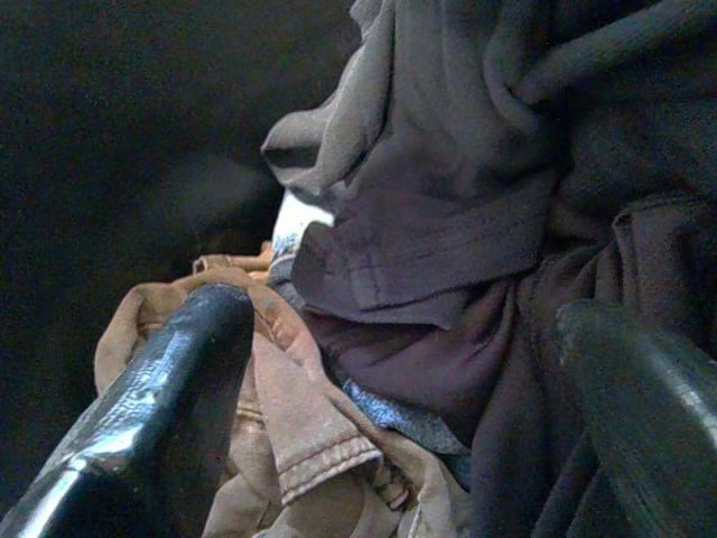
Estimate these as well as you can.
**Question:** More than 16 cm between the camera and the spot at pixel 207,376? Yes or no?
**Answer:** no

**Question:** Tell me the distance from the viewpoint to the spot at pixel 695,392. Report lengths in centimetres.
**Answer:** 6.5

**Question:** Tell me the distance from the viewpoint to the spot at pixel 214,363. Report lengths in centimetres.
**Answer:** 7.2

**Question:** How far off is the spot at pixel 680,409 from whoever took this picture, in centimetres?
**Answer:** 6.6

